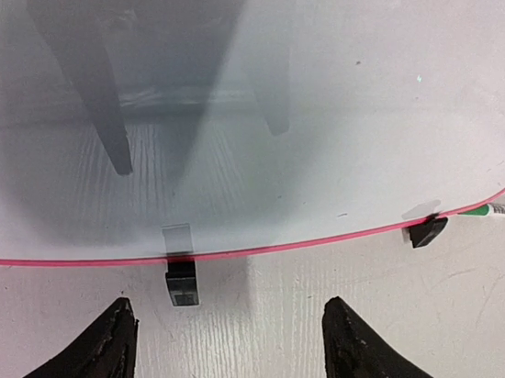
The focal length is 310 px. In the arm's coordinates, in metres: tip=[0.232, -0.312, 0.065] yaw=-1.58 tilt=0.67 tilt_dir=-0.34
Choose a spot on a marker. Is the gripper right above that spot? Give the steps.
Marker: at (496, 210)
Going straight down, the gripper lands at: (201, 273)
Gap right in the image: about 0.260 m
Gap up in the image: about 0.021 m
Image right, in the arm's axes = (cos(yaw), sin(yaw)) = (cos(-1.58), sin(-1.58)) = (-0.009, -1.000)
Image up, in the arm's axes = (-sin(yaw), cos(yaw)) = (1.000, -0.009)
Move = gap right * image right + gap up * image up = 0.260 * (-0.009, -1.000) + 0.021 * (1.000, -0.009) = (0.019, -0.260) m
Goal = tip + move = (0.232, -0.312) + (0.019, -0.260) = (0.251, -0.572) m
Length of the move = sqrt(0.019^2 + (-0.260)^2) = 0.261 m
Lined up (within 0.02 m)? 0.261 >= 0.02, so no
